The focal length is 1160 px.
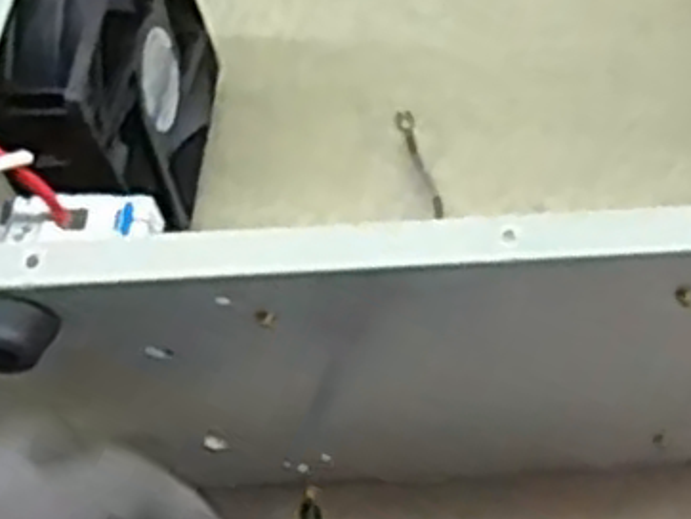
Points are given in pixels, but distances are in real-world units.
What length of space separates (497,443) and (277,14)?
25.9 centimetres

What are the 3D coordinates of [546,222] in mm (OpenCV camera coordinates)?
(56, -10, 319)

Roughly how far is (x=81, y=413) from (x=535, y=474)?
0.166m

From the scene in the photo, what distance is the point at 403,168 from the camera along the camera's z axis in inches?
20.51

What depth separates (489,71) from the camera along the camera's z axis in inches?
21.56

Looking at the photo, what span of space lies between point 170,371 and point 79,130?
10.2cm

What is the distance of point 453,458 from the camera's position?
44.4 cm

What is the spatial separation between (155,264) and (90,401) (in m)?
0.128

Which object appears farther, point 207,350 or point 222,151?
point 222,151

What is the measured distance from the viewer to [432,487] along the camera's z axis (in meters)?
0.445

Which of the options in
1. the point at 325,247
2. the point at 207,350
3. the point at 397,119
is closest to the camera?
the point at 325,247

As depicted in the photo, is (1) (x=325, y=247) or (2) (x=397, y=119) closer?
(1) (x=325, y=247)

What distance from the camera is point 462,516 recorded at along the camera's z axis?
438mm

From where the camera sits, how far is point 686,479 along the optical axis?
419 millimetres

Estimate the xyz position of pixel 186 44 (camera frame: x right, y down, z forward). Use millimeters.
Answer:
(-68, -93, 515)

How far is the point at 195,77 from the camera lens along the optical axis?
1.729 ft

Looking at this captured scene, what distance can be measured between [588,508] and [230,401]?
139mm

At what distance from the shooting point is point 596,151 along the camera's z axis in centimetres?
50.9

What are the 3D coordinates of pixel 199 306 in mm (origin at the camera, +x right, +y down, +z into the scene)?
(-53, 17, 455)

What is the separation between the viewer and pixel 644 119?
514 mm

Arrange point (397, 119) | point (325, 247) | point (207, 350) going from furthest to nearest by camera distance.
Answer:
point (397, 119) → point (207, 350) → point (325, 247)

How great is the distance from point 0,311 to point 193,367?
0.123 m
